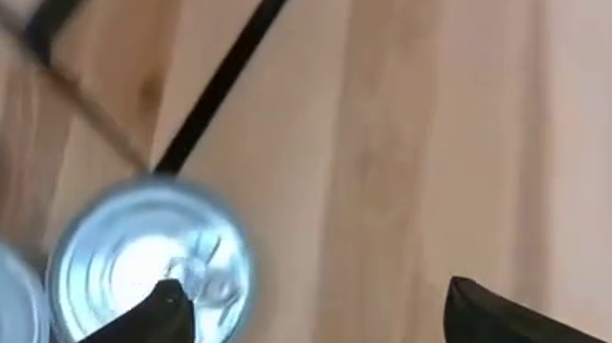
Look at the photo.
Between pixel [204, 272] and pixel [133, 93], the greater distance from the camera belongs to pixel [133, 93].
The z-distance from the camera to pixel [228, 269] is 0.224 m.
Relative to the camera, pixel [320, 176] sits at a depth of 0.260 m.
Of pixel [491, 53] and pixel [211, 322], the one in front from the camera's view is pixel [211, 322].
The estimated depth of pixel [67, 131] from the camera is 0.263 m.
